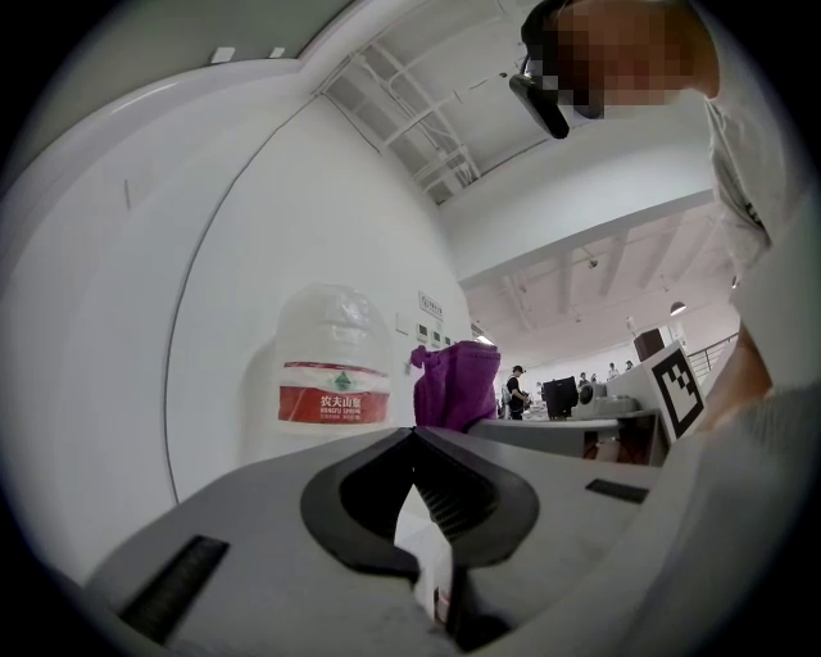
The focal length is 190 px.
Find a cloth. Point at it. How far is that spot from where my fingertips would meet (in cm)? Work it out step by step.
Where the fingertips would meet: pixel (424, 416), depth ≈ 11.0 cm
Cloth: pixel (452, 383), depth ≈ 12.2 cm
Ahead = object depth - fingertip depth = 12.2 - 11.0 = 1.2 cm
Right of the fingertips ≈ 1.9 cm
Down from the fingertips ≈ -1.7 cm
Distance = √(ahead² + right² + down²) = √(1.2² + 1.9² + (-1.7)²) = 2.8 cm
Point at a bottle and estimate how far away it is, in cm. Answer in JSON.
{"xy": [335, 361], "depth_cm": 31.5}
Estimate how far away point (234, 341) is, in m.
0.353
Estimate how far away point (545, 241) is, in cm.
132.6
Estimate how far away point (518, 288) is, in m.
3.777
